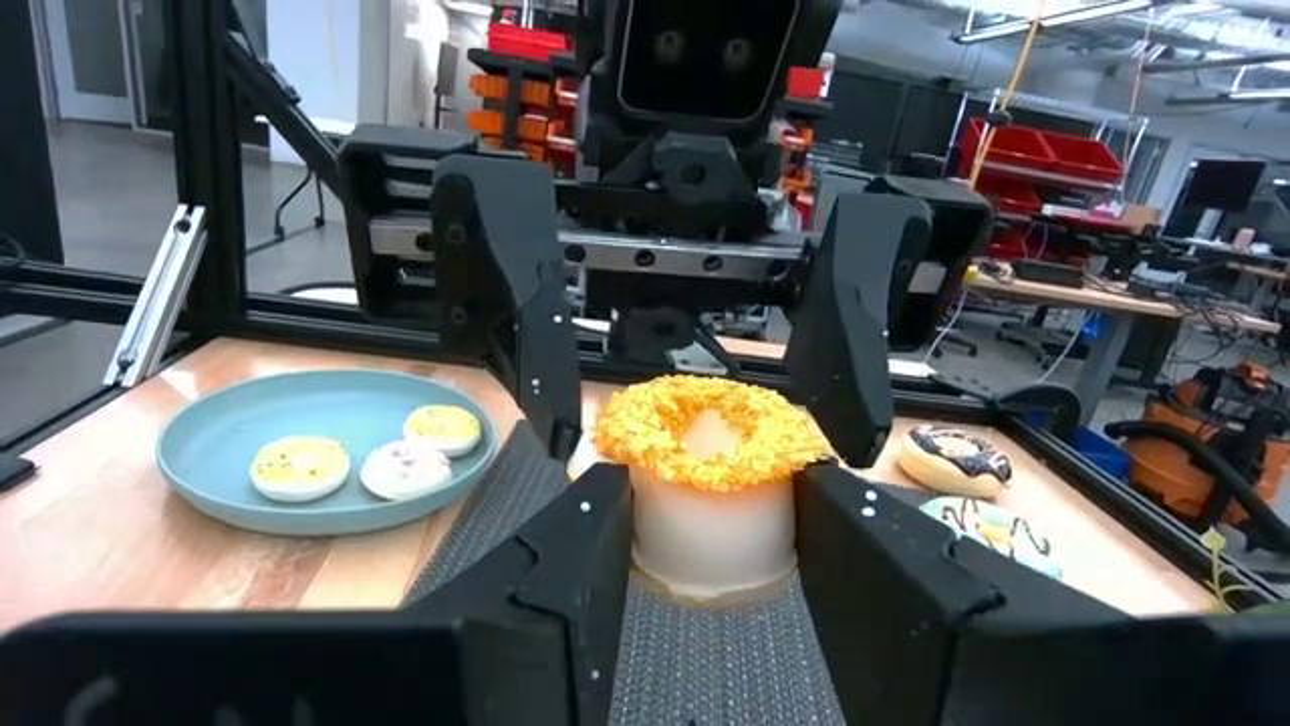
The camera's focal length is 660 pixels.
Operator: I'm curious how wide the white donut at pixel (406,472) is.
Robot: I'd estimate 2 in.
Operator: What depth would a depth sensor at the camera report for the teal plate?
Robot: It's about 18 in away.
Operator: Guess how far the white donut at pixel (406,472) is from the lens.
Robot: About 14 in from the camera.
